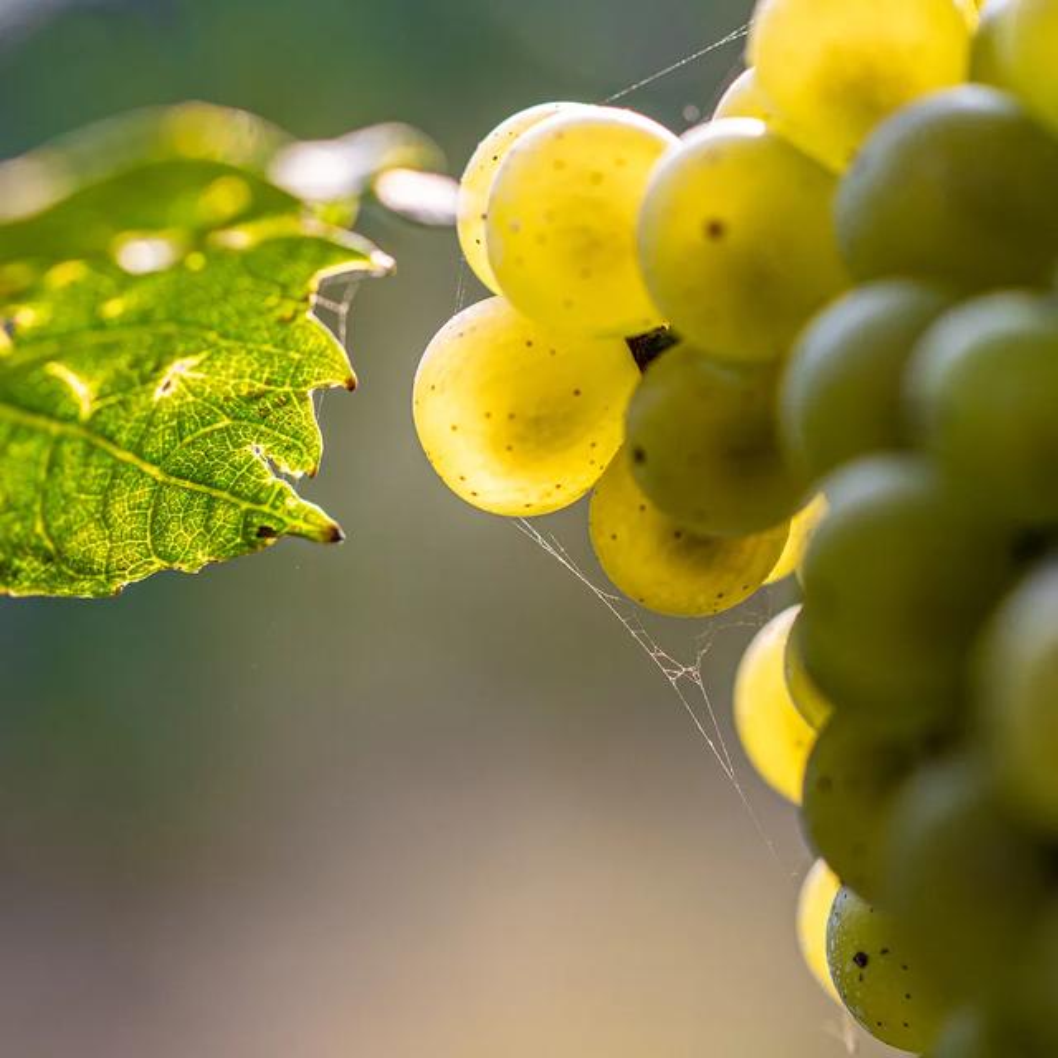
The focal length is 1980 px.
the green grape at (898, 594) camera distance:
10.9 cm
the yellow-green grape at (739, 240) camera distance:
12.6 cm
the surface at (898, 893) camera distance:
11.1 cm
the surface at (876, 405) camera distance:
11.2 cm
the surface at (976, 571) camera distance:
10.8 cm
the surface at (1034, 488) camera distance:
10.7 cm
